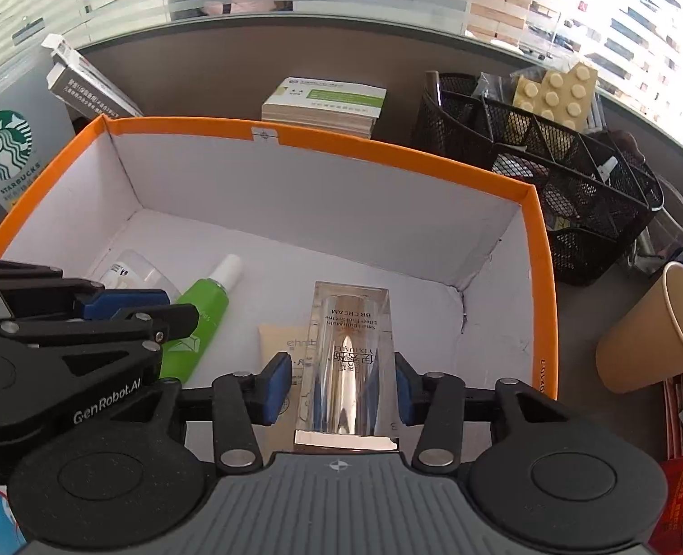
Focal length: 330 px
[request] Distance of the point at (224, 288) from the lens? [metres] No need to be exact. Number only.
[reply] 0.21
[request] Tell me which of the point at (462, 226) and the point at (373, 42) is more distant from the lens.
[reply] point at (373, 42)
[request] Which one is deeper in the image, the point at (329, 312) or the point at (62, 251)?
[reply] point at (62, 251)
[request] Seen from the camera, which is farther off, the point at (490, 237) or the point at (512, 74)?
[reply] point at (512, 74)
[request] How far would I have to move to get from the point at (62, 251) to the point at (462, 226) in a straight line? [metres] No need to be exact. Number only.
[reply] 0.27
